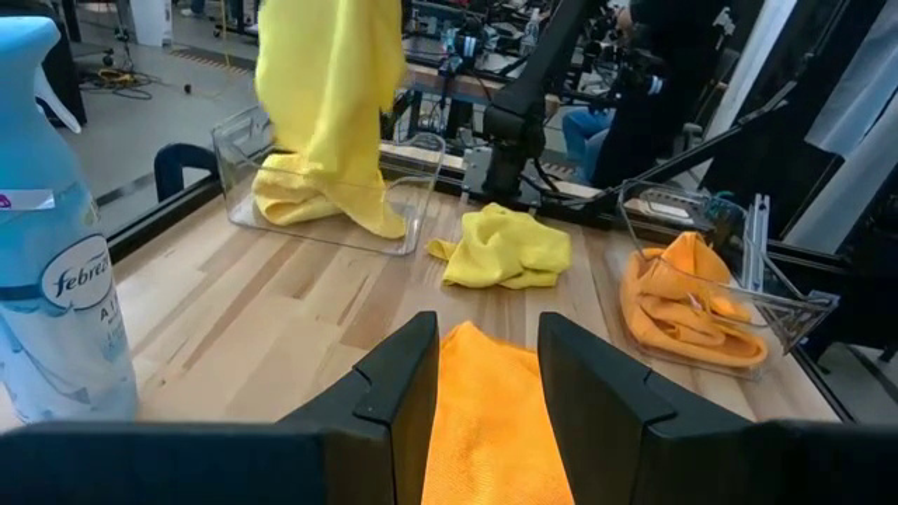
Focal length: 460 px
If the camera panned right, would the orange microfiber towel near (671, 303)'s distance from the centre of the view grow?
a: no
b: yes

a

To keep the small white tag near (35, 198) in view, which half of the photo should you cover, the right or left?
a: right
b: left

a

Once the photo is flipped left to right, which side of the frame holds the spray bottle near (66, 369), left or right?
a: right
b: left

a

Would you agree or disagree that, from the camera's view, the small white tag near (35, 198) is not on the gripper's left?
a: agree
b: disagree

b

